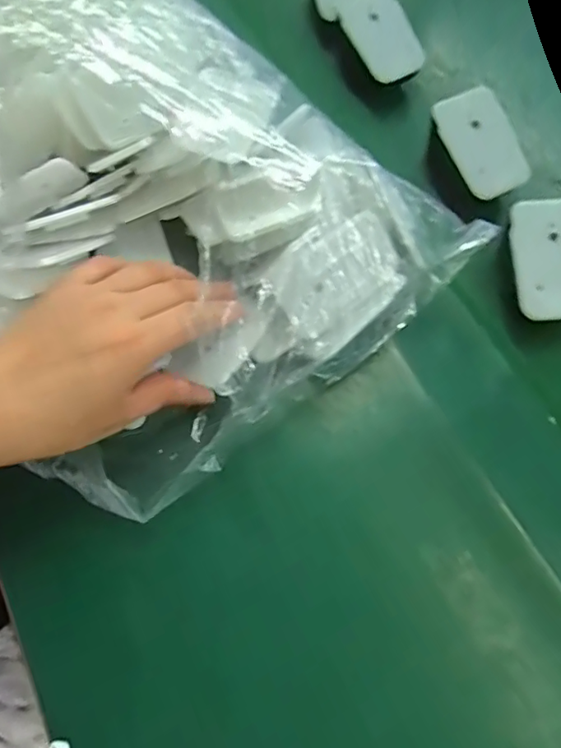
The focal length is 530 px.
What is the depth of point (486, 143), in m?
0.324
